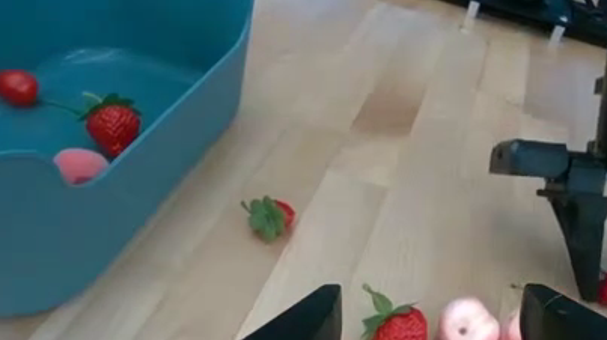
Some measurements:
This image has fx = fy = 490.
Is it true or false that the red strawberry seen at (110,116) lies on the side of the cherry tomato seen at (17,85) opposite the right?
False

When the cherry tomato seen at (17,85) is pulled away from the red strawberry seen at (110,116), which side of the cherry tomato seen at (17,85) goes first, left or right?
Left

